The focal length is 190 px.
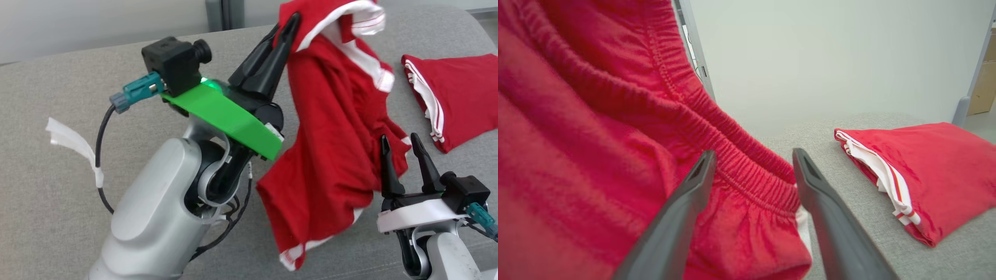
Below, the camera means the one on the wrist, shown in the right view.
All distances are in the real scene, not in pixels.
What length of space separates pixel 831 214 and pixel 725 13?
0.68 metres

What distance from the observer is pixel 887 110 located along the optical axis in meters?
0.73

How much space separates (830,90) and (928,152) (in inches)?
20.07

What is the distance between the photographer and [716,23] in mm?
604

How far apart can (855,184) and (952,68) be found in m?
0.79

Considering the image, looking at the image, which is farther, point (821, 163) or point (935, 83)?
point (935, 83)

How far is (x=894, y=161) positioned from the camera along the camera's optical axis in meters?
0.24

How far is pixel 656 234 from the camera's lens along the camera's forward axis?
0.06 meters

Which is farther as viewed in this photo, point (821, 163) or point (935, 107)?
point (935, 107)

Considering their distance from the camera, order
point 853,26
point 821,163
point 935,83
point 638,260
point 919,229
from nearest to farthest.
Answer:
point 638,260
point 919,229
point 821,163
point 853,26
point 935,83

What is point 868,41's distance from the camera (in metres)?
0.62

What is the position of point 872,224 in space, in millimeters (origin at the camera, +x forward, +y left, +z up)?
(201, -134, -91)

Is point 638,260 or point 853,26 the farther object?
point 853,26

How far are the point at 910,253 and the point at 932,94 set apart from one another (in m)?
0.82

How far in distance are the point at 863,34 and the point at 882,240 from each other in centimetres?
66.4

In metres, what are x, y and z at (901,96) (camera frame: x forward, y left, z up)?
(0.710, -0.583, 0.161)

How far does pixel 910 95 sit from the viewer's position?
707mm

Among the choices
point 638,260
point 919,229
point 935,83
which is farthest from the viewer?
point 935,83

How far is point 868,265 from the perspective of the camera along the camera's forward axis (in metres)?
0.05

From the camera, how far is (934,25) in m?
0.60

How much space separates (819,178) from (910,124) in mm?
401

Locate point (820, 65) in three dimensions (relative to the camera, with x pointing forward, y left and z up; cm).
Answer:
(66.2, -25.5, 25.6)

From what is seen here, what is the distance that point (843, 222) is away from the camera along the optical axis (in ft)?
0.22
